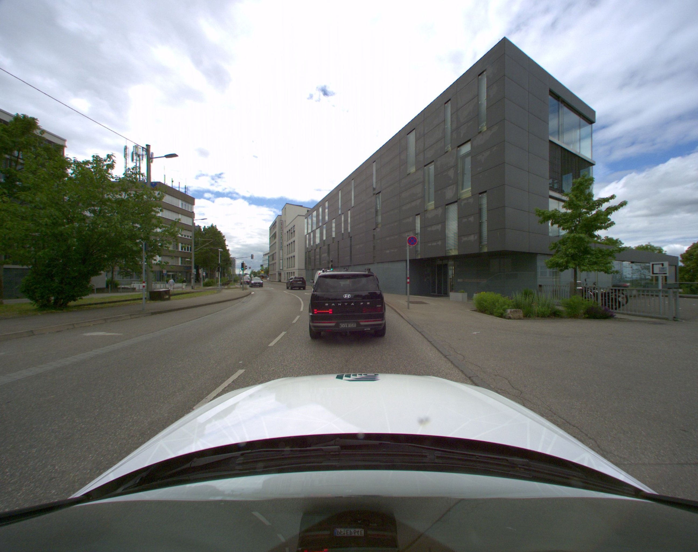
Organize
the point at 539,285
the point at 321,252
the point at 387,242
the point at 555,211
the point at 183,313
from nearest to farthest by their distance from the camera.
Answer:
the point at 555,211 < the point at 183,313 < the point at 539,285 < the point at 387,242 < the point at 321,252

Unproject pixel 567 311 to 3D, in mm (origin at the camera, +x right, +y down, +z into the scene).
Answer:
(7732, 1323, 9442)

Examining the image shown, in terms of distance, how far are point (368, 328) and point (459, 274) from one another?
601 inches

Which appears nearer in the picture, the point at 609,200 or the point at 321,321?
the point at 321,321

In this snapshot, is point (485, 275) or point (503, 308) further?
point (485, 275)

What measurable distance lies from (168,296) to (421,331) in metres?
16.6

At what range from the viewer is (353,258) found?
29214mm

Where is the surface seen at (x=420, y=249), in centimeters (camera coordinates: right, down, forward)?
(476, -179, 1878)

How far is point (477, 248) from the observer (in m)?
14.3

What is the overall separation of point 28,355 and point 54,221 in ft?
20.2

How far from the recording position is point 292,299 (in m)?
18.2

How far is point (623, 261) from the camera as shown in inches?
866

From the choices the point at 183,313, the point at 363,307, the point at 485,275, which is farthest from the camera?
the point at 485,275

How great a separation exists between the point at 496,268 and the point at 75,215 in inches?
827

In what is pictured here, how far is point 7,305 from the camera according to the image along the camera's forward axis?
562 inches

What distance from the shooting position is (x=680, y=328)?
7.61m

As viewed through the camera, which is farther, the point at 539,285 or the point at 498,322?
the point at 539,285

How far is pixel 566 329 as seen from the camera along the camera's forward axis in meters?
7.21

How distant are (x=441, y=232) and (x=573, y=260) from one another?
7.68 metres

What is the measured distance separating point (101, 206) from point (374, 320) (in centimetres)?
1197

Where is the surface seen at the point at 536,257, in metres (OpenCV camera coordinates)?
(10.33, -0.95, 14.82)

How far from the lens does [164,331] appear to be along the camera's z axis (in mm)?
8140

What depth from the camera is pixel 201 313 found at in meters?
12.0
